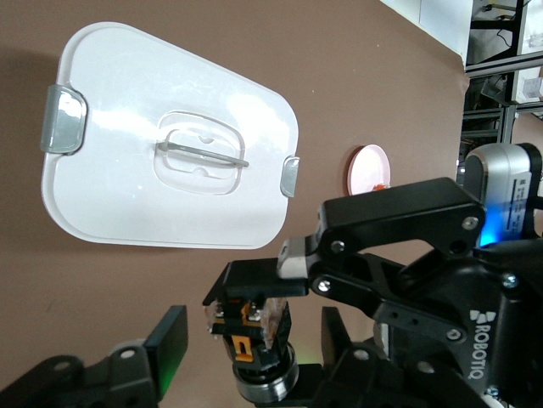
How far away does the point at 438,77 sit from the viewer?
1.117m

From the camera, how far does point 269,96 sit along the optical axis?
47.9 centimetres

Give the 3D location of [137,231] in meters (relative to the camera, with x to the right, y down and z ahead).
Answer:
(-0.157, 0.027, 0.375)

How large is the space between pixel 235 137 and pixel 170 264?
26.2 cm

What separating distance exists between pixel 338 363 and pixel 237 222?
0.367 m

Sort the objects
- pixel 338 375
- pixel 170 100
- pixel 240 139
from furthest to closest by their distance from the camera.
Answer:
pixel 240 139, pixel 170 100, pixel 338 375

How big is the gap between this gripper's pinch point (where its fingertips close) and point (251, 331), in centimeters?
0.1

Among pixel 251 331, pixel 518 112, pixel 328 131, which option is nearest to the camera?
pixel 251 331

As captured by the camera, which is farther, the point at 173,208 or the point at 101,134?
the point at 173,208

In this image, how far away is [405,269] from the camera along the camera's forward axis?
6.78 inches

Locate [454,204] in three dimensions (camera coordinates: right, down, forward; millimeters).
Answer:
(74, -1, 134)

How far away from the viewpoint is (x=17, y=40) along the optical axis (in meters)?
0.408

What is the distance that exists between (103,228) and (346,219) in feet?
0.981

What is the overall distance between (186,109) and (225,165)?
8.7 cm

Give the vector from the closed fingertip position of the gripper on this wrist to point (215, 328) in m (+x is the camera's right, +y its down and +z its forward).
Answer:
(-0.020, 0.000, 0.005)

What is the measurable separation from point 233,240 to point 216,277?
0.636 feet

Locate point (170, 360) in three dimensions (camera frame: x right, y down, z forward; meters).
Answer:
(-0.043, 0.063, 0.135)

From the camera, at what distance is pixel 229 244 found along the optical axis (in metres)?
0.462

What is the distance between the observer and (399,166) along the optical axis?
1.019 metres

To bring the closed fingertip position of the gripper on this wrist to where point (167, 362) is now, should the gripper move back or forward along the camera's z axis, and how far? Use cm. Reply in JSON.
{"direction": "back", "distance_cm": 3.3}

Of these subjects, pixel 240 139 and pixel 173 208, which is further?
pixel 240 139

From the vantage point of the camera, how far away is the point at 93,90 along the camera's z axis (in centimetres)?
33.2

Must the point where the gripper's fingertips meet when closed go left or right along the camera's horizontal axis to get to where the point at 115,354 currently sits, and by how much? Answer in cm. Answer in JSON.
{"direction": "left", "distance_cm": 4.4}

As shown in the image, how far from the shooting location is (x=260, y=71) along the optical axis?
2.120 feet

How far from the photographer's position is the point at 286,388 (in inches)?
7.66

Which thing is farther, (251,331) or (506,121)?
(506,121)

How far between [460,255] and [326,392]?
0.092m
